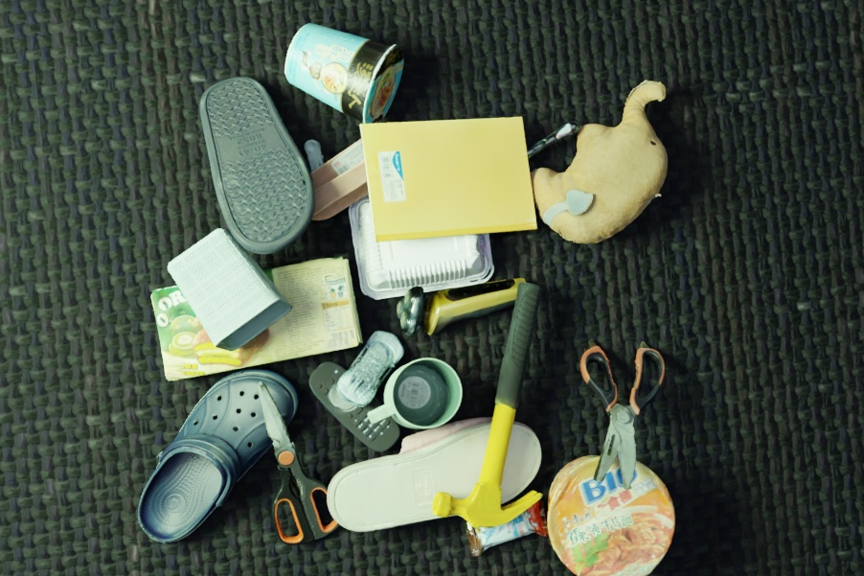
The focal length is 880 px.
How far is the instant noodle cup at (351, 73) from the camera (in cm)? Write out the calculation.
Edge pixels: (285, 60), (397, 89)
Physical size ≈ 14.4 cm
Apparent size = √((397 - 285)² + (89 - 60)²) = 116 px
Depth = focal length × physical size / apparent size = 880 × 14.4 / 116 = 109.2 cm
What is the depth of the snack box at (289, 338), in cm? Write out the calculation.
Edge pixels: (158, 337), (355, 299)
Physical size ≈ 24.8 cm
Apparent size = √((355 - 158)² + (337 - 299)²) = 201 px
Depth = focal length × physical size / apparent size = 880 × 24.8 / 201 = 108.6 cm
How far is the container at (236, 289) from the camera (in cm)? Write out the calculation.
Edge pixels: (192, 245), (259, 334)
Physical size ≈ 12.9 cm
Apparent size = √((259 - 192)² + (334 - 245)²) = 111 px
Depth = focal length × physical size / apparent size = 880 × 12.9 / 111 = 102.3 cm
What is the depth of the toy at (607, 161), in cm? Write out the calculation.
Edge pixels: (537, 211), (666, 90)
Physical size ≈ 22.1 cm
Apparent size = √((666 - 537)² + (211 - 90)²) = 177 px
Depth = focal length × physical size / apparent size = 880 × 22.1 / 177 = 109.9 cm
